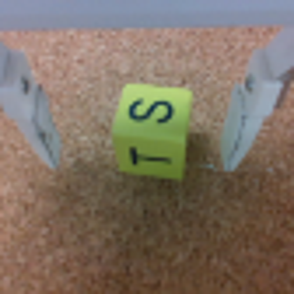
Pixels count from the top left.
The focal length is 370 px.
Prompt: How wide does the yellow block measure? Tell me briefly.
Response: The span of the yellow block from edge to edge is 32 mm.

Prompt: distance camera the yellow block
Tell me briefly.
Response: The yellow block lies at roughly 159 mm from the camera.

